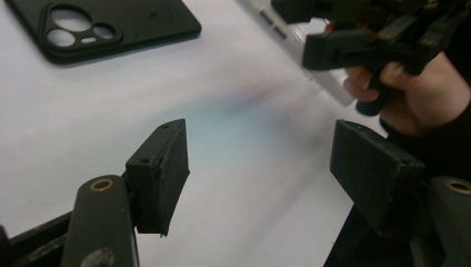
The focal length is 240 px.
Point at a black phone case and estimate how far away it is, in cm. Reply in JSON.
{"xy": [148, 22], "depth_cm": 24.5}
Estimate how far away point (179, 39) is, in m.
0.268
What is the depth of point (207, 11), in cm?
32.0
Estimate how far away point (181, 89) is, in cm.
24.1
